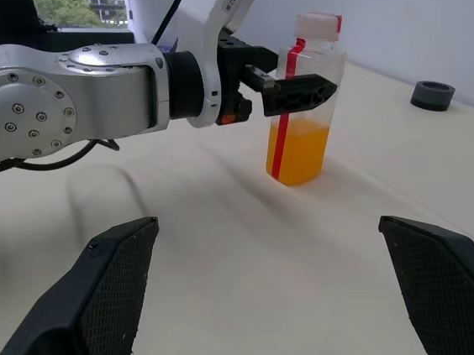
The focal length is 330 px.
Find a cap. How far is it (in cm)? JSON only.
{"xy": [313, 25], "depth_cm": 26.6}
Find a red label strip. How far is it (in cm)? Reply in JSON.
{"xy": [295, 52], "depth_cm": 27.5}
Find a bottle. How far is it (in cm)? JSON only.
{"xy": [299, 134], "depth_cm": 32.4}
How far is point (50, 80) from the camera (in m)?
0.19
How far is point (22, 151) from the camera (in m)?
0.20
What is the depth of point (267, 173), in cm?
38.5
